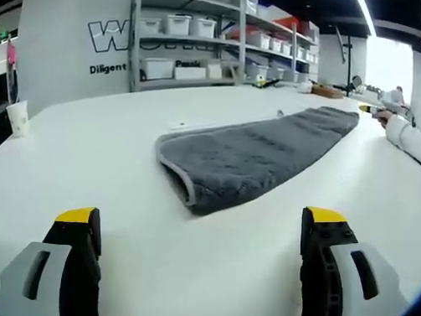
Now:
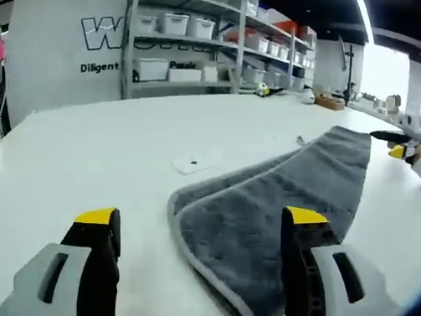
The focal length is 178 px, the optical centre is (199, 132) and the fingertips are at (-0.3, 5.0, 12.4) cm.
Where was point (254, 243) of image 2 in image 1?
[212, 159]
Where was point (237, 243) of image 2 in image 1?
[199, 158]
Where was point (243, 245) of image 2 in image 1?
[204, 158]
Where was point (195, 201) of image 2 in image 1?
[175, 138]
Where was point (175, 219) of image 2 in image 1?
[159, 146]
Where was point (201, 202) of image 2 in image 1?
[180, 139]
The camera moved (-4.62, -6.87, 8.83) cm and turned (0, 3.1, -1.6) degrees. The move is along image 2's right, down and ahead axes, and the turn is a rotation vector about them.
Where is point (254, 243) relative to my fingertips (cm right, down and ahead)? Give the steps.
Same point in image 1: (212, 159)
Lens distortion: too large to triangulate
Estimated depth ≈ 13.3 cm
Right of the camera ≈ 5.0 cm
Down from the camera ≈ 10.1 cm
Offset = (right, down, depth) - fingertips = (5.0, 10.1, 13.3) - (-0.3, 5.0, 12.4) = (5.3, 5.1, 0.9) cm
Is that point where the fingertips would close? no
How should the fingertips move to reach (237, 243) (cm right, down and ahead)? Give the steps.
Same point in image 1: (199, 158)
Lens distortion: too large to triangulate
Estimated depth ≈ 13.5 cm
Right of the camera ≈ 3.5 cm
Down from the camera ≈ 10.0 cm
Offset = (right, down, depth) - fingertips = (3.5, 10.0, 13.5) - (-0.3, 5.0, 12.4) = (3.8, 5.0, 1.1) cm
Is that point where the fingertips would close? no
